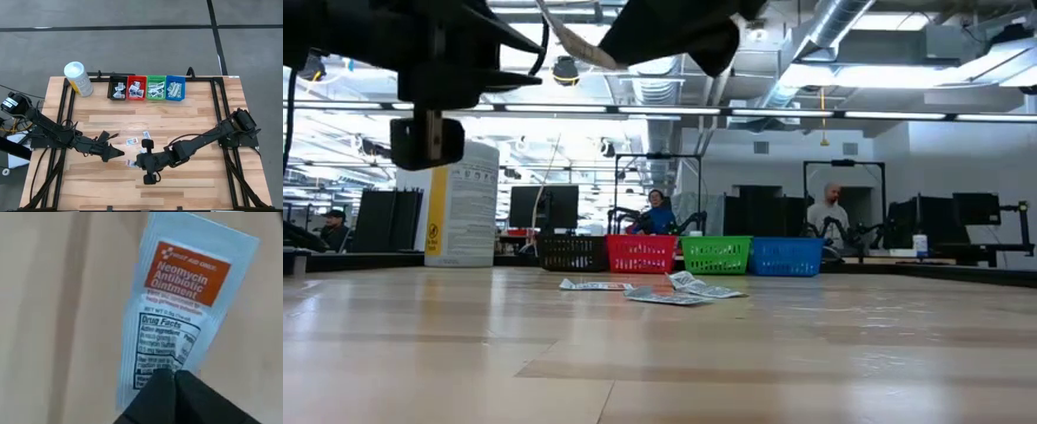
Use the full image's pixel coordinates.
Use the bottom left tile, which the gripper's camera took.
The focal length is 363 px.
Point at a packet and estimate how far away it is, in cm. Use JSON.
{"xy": [177, 304], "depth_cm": 10.9}
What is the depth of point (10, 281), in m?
0.287
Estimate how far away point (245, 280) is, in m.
0.293
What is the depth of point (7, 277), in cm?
28.9
